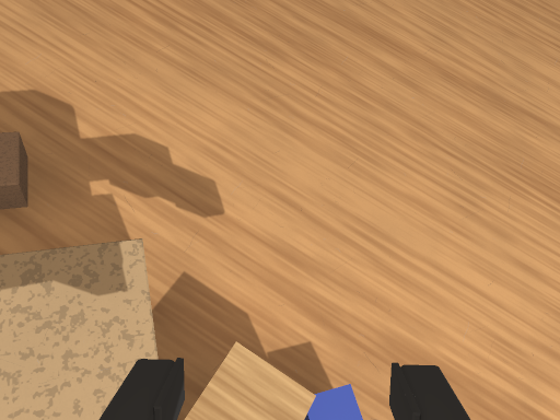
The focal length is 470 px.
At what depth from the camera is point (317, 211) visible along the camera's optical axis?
0.321 m

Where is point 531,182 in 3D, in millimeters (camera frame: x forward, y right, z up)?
(385, 206, 23)

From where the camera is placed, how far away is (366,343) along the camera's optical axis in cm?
27.8

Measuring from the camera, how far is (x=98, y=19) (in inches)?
14.66

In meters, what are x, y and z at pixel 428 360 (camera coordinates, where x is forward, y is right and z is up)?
(0.282, 0.089, -0.090)

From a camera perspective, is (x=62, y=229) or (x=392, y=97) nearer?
(x=62, y=229)

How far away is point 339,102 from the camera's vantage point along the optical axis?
384 mm

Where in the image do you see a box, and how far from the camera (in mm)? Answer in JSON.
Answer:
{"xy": [71, 328], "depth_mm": 206}

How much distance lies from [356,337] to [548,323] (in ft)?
0.459

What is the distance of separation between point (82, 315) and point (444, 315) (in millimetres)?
214

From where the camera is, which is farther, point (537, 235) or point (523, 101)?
point (523, 101)

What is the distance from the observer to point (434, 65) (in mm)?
441

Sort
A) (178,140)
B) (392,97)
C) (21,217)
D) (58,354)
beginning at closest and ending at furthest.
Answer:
(58,354), (21,217), (178,140), (392,97)

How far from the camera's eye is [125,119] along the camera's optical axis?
326mm

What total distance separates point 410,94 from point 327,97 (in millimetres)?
80

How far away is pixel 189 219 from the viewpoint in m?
0.296

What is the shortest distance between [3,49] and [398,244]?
1.017 ft

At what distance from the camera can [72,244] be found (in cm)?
27.0
